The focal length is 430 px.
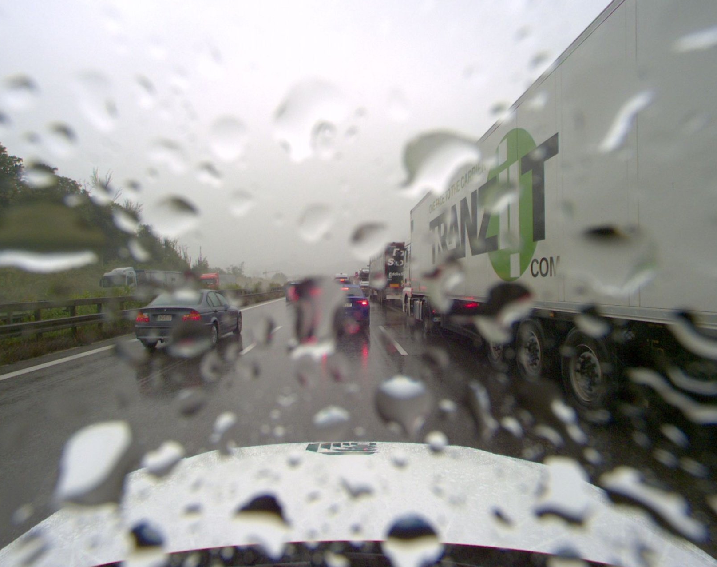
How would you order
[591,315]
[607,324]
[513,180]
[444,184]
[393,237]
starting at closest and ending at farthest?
[607,324], [591,315], [513,180], [444,184], [393,237]

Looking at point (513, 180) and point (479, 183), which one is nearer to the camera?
point (513, 180)

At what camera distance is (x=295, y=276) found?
121 ft

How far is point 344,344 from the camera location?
13.8 meters

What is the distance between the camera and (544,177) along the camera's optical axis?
527 cm

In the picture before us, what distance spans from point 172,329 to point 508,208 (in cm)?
716

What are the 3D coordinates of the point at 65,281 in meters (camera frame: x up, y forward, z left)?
(0.32, 52.00, 36.62)

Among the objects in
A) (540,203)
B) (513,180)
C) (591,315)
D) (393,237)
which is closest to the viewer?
(591,315)

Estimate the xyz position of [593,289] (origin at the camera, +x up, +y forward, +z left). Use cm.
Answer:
(-5, 426, -225)

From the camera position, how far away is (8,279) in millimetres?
42373

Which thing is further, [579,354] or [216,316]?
[216,316]

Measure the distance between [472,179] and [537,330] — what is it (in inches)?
137

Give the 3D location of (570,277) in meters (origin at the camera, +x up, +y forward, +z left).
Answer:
(0.07, 4.68, -2.24)

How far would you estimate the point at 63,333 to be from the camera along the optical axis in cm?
1182

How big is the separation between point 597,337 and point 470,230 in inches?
154

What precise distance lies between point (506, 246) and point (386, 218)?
20.2m

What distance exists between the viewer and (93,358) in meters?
9.02

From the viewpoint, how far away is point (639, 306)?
146 inches

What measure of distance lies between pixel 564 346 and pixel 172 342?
25.3 feet

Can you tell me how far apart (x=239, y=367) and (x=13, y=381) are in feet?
11.7

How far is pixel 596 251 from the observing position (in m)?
4.28

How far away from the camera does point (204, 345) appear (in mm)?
9474

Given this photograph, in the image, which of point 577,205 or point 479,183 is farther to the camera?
point 479,183
